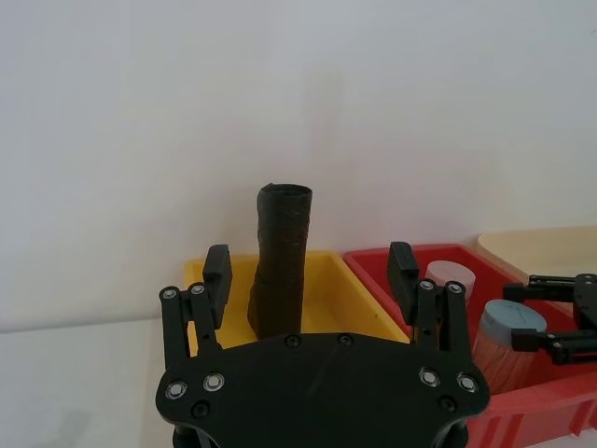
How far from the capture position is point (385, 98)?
1.414 feet

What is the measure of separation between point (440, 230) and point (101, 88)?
17.85 inches

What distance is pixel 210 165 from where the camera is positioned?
1.362ft

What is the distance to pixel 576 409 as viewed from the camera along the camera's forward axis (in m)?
0.32

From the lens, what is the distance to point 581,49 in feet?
1.53

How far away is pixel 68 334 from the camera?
0.41 metres

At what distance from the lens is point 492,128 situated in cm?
46.9

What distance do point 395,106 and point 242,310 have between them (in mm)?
314

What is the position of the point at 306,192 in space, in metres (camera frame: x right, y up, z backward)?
(0.009, 0.033, -0.381)

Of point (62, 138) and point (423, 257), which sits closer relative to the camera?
point (62, 138)

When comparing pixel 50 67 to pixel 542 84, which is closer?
pixel 50 67

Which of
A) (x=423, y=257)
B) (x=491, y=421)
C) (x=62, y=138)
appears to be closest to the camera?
(x=491, y=421)

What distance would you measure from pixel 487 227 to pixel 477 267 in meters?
0.07

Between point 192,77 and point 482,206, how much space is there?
412 millimetres

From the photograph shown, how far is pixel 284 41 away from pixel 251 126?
94mm

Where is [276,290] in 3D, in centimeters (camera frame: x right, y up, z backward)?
(-2.1, -6.6, -36.9)

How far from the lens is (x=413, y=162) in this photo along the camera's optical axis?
473 mm

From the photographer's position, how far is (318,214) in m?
0.47

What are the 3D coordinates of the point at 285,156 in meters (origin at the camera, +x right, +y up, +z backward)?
(-0.014, 0.080, -0.432)

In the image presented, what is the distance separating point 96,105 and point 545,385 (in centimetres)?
48.0

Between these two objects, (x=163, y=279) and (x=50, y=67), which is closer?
(x=50, y=67)

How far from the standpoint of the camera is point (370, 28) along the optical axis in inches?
15.71

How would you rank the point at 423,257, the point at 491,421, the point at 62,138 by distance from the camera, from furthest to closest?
the point at 423,257
the point at 62,138
the point at 491,421
